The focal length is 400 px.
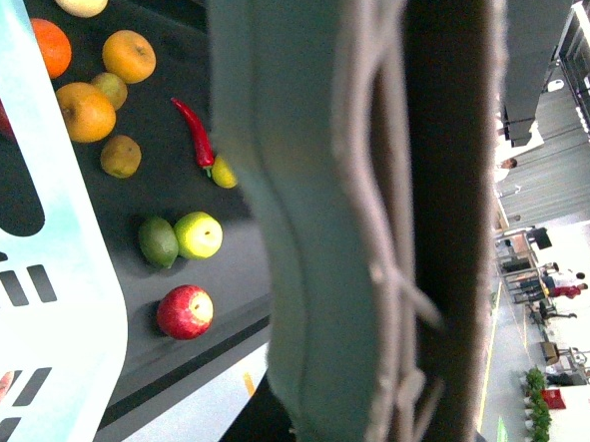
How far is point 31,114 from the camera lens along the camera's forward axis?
0.191m

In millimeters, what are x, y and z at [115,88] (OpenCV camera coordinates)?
(-269, -199, 592)

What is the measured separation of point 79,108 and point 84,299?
385mm

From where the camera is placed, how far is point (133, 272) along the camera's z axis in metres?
0.560

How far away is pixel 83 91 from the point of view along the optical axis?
0.512 m

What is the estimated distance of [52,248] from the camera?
0.205m

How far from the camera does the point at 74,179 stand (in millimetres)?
205

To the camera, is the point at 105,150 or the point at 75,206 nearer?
the point at 75,206

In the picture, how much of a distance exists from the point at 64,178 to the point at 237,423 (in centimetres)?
17.2

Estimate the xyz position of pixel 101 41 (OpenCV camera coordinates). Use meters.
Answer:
(-0.312, -0.290, 0.636)

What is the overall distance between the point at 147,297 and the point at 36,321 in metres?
0.359

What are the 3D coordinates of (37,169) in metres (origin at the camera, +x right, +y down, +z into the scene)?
(-0.128, -0.026, 0.196)

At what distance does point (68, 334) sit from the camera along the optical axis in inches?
8.12

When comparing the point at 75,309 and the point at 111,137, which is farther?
the point at 111,137

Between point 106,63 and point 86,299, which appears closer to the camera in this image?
point 86,299

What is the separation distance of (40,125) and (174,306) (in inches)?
15.31

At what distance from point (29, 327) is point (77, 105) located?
375mm

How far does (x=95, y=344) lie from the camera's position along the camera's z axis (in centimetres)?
20.0

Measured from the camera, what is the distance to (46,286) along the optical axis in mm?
218

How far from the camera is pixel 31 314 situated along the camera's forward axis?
8.66 inches

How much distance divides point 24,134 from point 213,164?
0.544 metres
